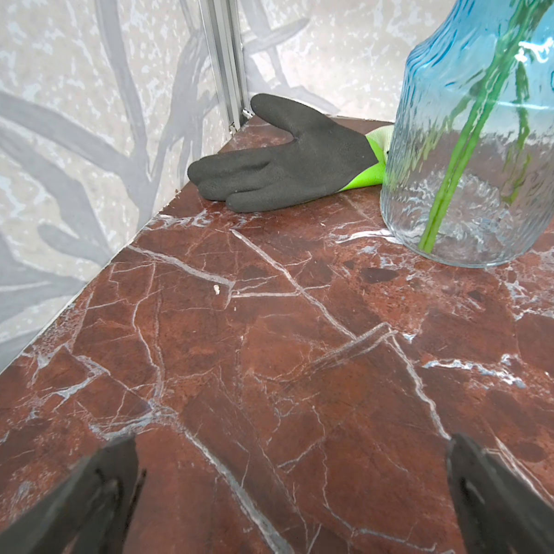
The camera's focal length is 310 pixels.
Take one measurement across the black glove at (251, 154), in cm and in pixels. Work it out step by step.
Actual size ≈ 18.1 cm
Edge pixels: (187, 171), (352, 130)
Size in pixels = √((352 - 187)² + (171 - 130)²) = 170 px
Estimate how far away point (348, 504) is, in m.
0.148
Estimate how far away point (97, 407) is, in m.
0.183
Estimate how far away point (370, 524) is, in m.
0.143
